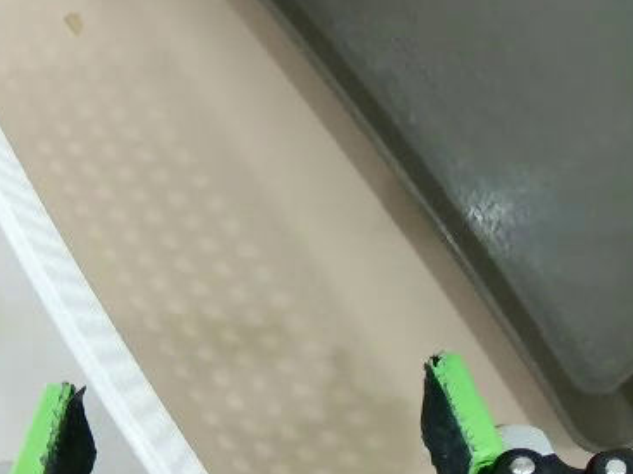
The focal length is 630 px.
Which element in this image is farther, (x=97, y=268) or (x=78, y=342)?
(x=97, y=268)

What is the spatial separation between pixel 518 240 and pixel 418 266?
0.046 metres

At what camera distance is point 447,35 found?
270 mm

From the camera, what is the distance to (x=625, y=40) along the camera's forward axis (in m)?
0.271

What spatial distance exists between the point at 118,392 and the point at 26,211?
0.278 feet

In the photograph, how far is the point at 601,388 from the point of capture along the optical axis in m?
0.259

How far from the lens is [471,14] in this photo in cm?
27.1

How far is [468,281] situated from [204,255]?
113 mm

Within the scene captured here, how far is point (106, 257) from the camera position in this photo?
10.26 inches

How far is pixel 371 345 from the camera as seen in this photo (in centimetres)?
26.1

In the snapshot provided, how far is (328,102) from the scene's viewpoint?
269 mm

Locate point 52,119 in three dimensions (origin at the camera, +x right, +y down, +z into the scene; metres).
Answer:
(-0.120, -0.054, 0.265)

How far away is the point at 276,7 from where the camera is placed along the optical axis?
0.808 feet

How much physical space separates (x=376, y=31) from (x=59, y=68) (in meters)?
0.148

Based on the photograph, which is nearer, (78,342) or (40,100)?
(78,342)

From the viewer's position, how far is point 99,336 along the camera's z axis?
21.9 cm

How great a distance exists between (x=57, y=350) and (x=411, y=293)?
0.509 ft

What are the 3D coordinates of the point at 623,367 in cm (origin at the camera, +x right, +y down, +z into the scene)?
(14.2, 6.0, 26.0)

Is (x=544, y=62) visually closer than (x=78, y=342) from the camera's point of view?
No

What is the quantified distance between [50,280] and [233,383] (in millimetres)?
98

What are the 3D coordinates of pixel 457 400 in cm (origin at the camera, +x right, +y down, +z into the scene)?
(3.0, 3.4, 12.7)
